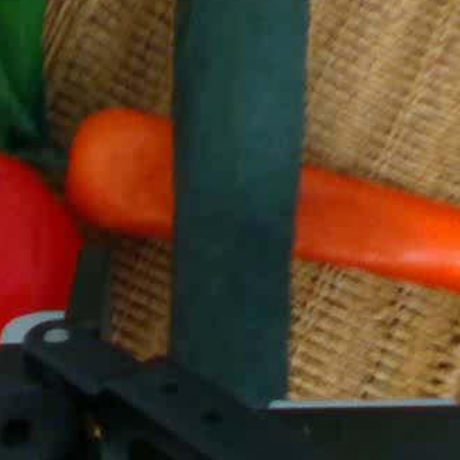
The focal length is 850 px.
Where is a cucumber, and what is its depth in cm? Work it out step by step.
Location: (249, 88)
Edge pixels: (173, 112), (304, 119)
Size in pixels = √((304 - 173)² + (119 - 112)²) = 131 px
Physical size ≈ 3.6 cm
Depth = focal length · physical size / size in pixels = 850 · 3.6 / 131 = 23.4 cm
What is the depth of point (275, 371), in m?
0.23
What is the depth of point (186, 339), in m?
0.23
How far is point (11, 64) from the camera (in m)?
0.28
